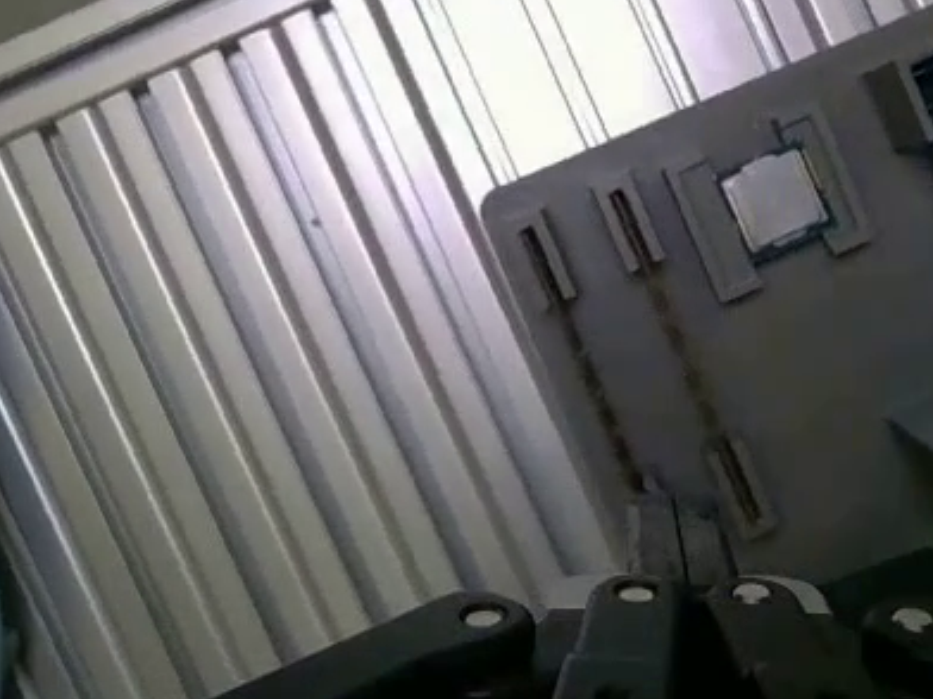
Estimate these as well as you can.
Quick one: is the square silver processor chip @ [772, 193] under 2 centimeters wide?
No
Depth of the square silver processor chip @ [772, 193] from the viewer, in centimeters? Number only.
35.8
